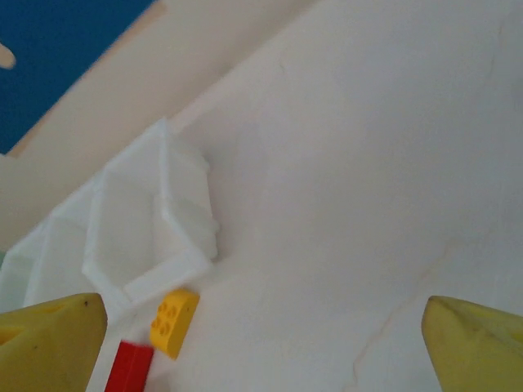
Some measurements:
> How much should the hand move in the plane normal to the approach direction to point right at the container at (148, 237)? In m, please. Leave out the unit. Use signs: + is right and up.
[-0.143, -0.153]
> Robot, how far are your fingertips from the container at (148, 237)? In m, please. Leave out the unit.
0.337
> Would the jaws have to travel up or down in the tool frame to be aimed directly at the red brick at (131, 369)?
down
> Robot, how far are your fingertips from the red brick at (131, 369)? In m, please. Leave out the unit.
0.282
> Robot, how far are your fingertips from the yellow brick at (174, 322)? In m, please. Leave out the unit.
0.242
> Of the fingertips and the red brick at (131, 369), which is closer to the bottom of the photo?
the red brick at (131, 369)
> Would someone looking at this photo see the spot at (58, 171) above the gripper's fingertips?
yes
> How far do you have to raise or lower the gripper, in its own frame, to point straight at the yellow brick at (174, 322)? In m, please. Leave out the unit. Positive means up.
-0.172
